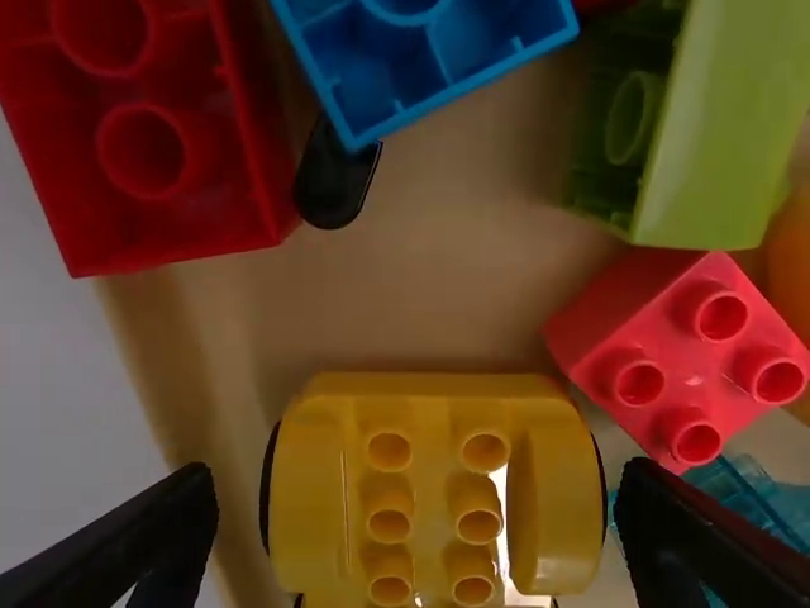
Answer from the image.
**Question:** What left-right shift would put the TCP in line with the cube-like pinkish-red brick at (695, 360)?
**Answer:** Maybe 1.9 inches to the right.

